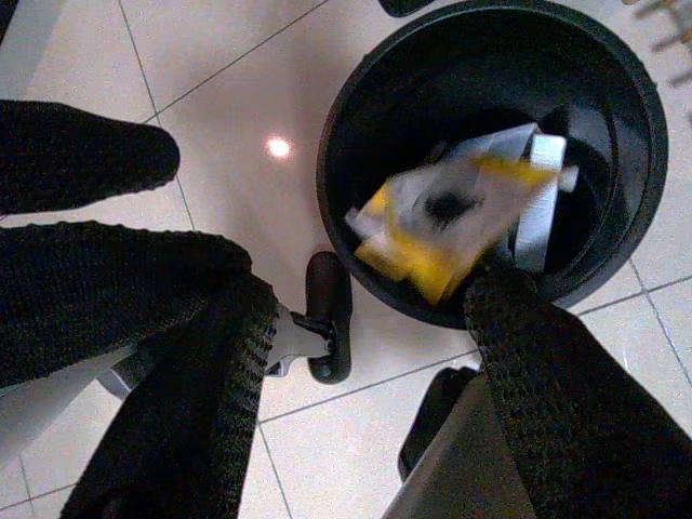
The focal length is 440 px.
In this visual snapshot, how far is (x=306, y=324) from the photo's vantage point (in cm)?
52.8

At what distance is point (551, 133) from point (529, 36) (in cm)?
11.5

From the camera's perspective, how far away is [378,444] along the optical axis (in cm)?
59.0

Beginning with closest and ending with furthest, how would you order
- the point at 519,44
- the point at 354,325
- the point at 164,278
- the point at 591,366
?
the point at 591,366 < the point at 164,278 < the point at 519,44 < the point at 354,325

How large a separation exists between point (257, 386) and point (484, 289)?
5.2 cm

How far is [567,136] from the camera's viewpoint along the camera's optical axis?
0.42m

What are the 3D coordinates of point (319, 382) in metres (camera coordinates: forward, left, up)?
(0.612, 0.037, -0.179)

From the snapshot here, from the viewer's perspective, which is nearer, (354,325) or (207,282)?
(207,282)

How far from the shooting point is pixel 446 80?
0.43 meters

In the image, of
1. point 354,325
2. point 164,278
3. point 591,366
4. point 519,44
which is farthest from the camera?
point 354,325

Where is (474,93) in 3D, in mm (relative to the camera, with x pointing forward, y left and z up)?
(446, -130, 164)

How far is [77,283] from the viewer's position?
76 millimetres

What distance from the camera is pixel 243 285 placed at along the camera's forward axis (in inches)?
3.84

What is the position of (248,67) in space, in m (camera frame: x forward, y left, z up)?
(0.692, 0.155, 0.296)

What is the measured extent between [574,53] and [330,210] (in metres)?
0.23

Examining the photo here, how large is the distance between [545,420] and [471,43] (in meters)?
0.39

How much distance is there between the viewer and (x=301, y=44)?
2.160ft

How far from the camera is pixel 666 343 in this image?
49.2 cm

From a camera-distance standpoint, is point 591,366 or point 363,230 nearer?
point 591,366

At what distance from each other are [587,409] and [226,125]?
0.71 metres

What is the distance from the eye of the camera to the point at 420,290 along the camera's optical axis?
394mm

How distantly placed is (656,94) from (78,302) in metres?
0.36

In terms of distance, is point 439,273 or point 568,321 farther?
point 439,273
